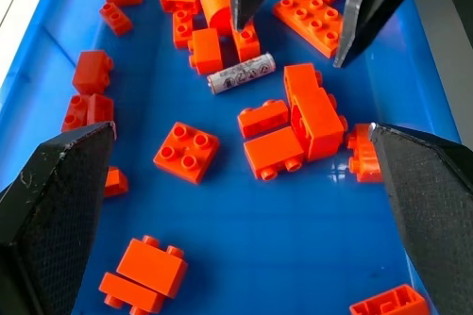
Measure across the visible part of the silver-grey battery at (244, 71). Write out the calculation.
True span ~ 4.5 cm
Edge pixels: (210, 85), (273, 61)
Span in the image = sqrt((273 - 210)**2 + (85 - 61)**2) = 67 px
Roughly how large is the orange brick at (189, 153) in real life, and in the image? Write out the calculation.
True span ~ 3.1 cm
Edge pixels: (164, 141), (210, 163)
Span in the image = sqrt((210 - 164)**2 + (163 - 141)**2) = 51 px
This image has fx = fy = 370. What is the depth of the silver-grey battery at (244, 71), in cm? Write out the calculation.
Depth = focal length * true span / span in the image = 370 * 4.5 / 67 = 24.9 cm
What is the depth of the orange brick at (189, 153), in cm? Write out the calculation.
Depth = focal length * true span / span in the image = 370 * 3.1 / 51 = 22.5 cm
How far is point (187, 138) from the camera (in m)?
0.226
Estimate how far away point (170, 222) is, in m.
0.210
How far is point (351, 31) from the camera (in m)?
0.151
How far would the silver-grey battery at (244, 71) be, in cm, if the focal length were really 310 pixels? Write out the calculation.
Depth = focal length * true span / span in the image = 310 * 4.5 / 67 = 20.8 cm
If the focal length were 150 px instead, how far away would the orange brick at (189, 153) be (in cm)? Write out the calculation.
Depth = focal length * true span / span in the image = 150 * 3.1 / 51 = 9.1 cm
